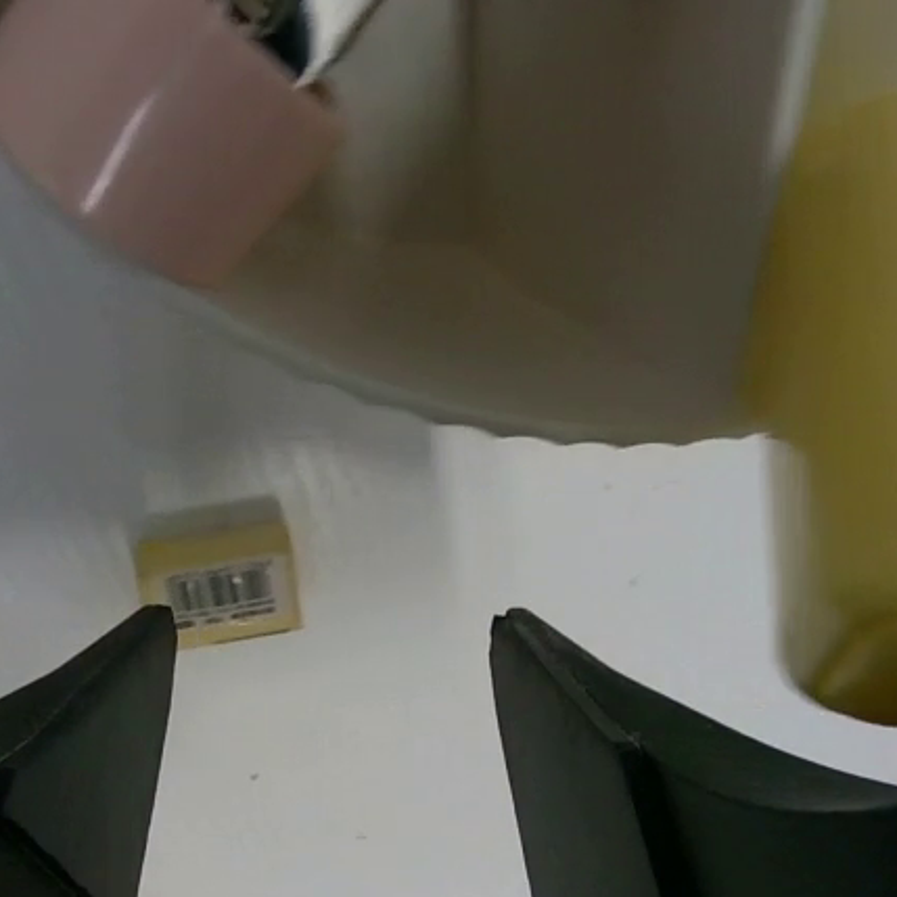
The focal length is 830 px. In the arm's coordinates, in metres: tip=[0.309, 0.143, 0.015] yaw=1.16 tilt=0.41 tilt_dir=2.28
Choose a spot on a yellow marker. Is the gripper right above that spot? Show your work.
Yellow marker: at (885, 377)
Where the gripper would land: (300, 536)
Gap right in the image ≈ 0.023 m
Gap up in the image ≈ 0.072 m
Image right, in the arm's axes = (cos(yaw), sin(yaw)) = (cos(1.16), sin(1.16)) = (0.399, 0.917)
Image up, in the arm's axes = (-sin(yaw), cos(yaw)) = (-0.917, 0.399)
Move = gap right × image right + gap up × image up = 0.023 × (0.399, 0.917) + 0.072 × (-0.917, 0.399) = (-0.057, 0.050) m
Goal = tip + move = (0.309, 0.143) + (-0.057, 0.050) = (0.252, 0.193) m
Distance to move = √((-0.057)² + 0.050²) = 0.076 m
Lined up (within 0.02 m)? 0.076 ≥ 0.02, so no
